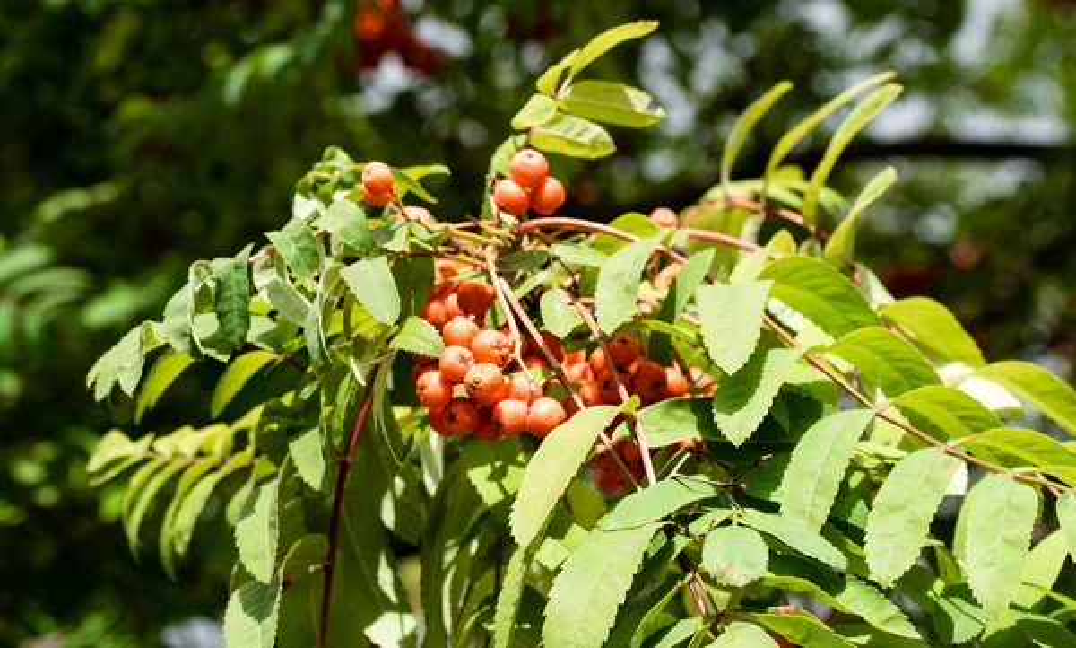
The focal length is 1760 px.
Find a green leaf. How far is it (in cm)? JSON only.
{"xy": [838, 593], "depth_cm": 46.1}
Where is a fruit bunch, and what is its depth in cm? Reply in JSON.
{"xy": [481, 368], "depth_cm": 48.5}
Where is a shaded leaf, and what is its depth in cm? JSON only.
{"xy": [732, 322], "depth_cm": 48.6}
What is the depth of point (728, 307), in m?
0.491
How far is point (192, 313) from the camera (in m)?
0.502
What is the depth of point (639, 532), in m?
0.451
